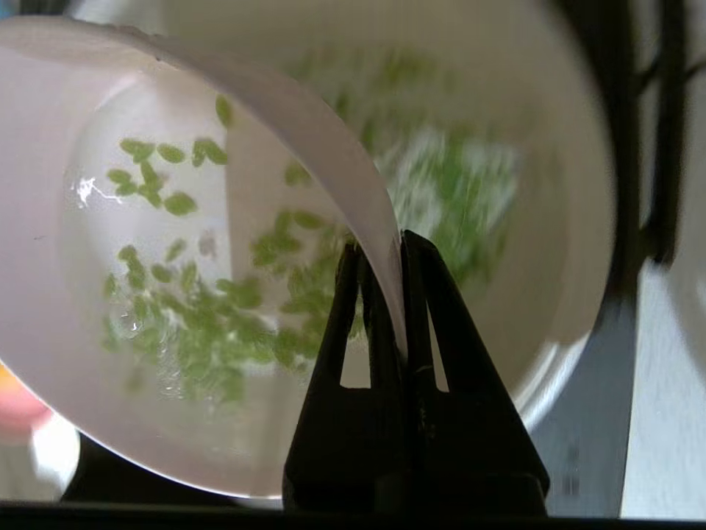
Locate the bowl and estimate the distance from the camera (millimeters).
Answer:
(21,258), 168 millimeters

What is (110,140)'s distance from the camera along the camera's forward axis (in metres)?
0.16

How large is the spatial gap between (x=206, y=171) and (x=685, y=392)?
331 millimetres

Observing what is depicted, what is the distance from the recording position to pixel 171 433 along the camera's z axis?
0.609 ft

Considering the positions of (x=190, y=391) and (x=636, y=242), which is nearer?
(x=190, y=391)

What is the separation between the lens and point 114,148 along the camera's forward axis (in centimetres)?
16.2

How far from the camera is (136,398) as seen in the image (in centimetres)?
18.6

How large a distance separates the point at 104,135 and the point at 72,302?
0.220 feet

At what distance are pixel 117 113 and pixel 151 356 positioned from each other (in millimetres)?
93

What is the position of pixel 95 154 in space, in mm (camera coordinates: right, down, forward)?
(-90, -39, 163)

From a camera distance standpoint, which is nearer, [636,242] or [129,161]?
[129,161]

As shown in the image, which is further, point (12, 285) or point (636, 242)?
point (636, 242)

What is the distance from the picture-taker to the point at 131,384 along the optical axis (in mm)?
186

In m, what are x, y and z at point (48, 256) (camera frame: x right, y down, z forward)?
(-0.114, -0.003, 0.174)

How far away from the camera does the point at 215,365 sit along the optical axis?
0.620ft

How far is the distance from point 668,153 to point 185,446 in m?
0.33

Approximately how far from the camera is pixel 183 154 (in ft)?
0.53

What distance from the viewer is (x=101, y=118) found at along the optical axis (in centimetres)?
15.6
